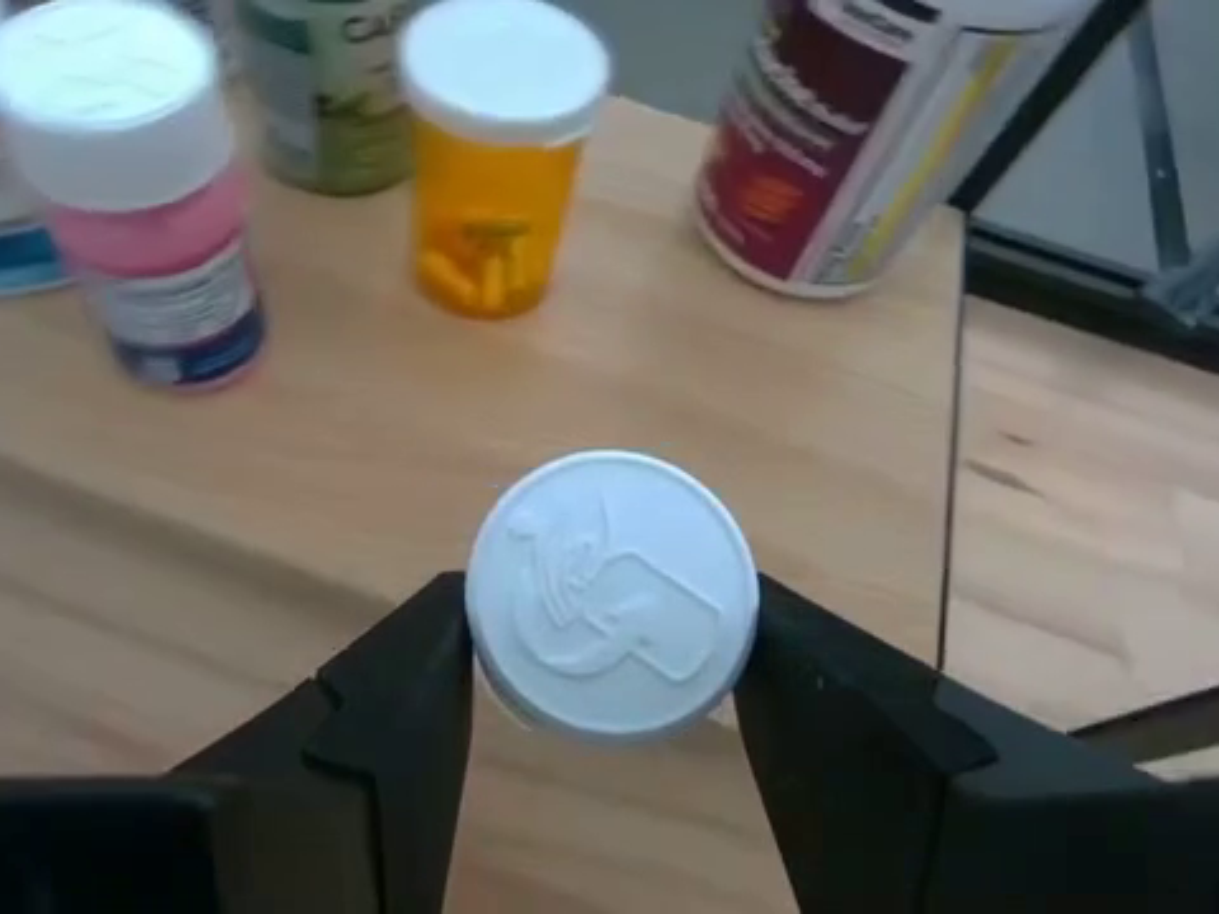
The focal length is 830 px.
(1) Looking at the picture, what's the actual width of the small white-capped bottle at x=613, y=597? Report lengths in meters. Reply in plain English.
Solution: The width of the small white-capped bottle at x=613, y=597 is 0.033 m.
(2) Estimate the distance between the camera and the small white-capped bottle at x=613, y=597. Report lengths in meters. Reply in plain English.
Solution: The camera is separated from the small white-capped bottle at x=613, y=597 by 0.091 m.
